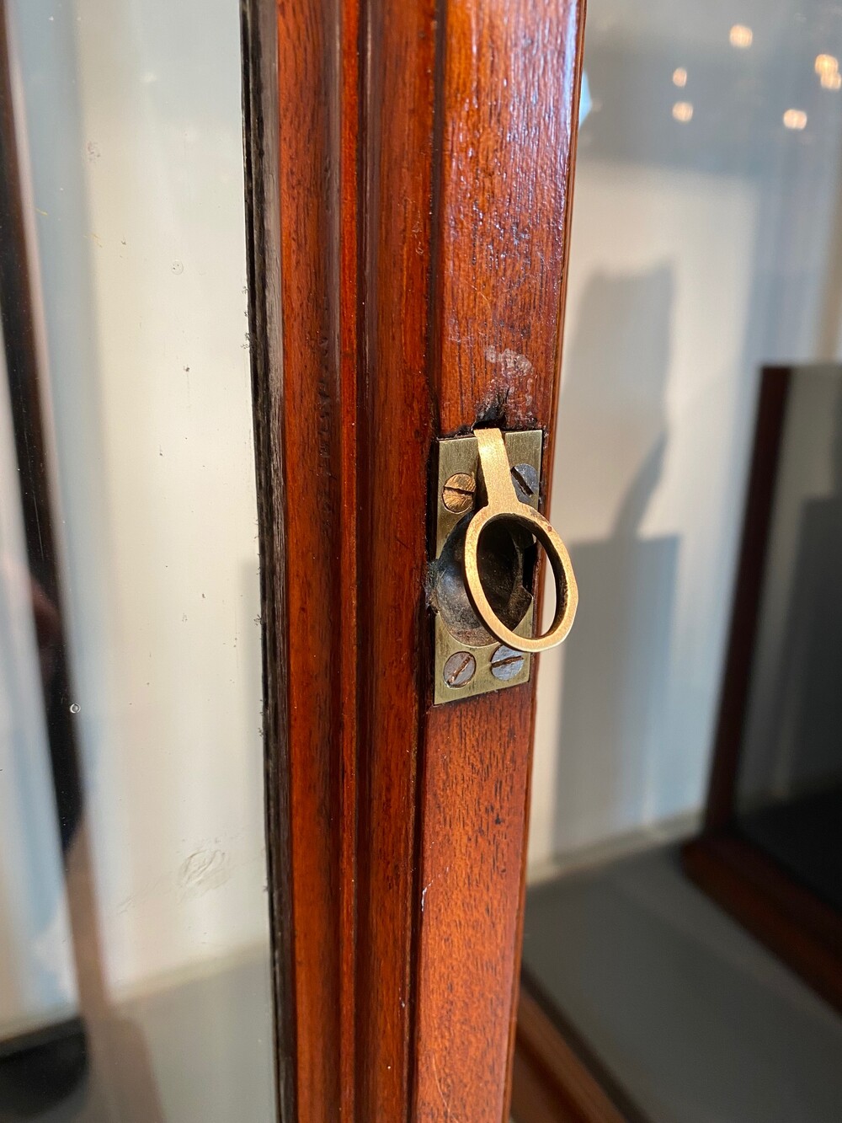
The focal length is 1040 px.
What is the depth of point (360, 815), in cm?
21.0
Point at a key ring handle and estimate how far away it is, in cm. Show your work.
Location: (532, 523)
Edges: (483, 429), (544, 649)
Size in the image = √((544 − 483)² + (649 − 429)²) = 228 px
Actual size ≈ 4.0 cm
Depth = focal length × actual size ÷ size in the image = 1040 × 4.0 ÷ 228 = 18.2 cm
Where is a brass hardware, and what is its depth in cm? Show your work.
Location: (503, 566)
Edges: (476, 694), (492, 431)
Size in the image = √((492 − 476)² + (694 − 431)²) = 263 px
Actual size ≈ 4.9 cm
Depth = focal length × actual size ÷ size in the image = 1040 × 4.9 ÷ 263 = 19.4 cm
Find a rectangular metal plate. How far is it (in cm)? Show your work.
Location: (444, 526)
Edges: (470, 697), (474, 438)
Size in the image = √((474 − 470)² + (697 − 438)²) = 259 px
Actual size ≈ 4.8 cm
Depth = focal length × actual size ÷ size in the image = 1040 × 4.8 ÷ 259 = 19.3 cm
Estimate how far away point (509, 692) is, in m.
0.206
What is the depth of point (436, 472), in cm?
18.4
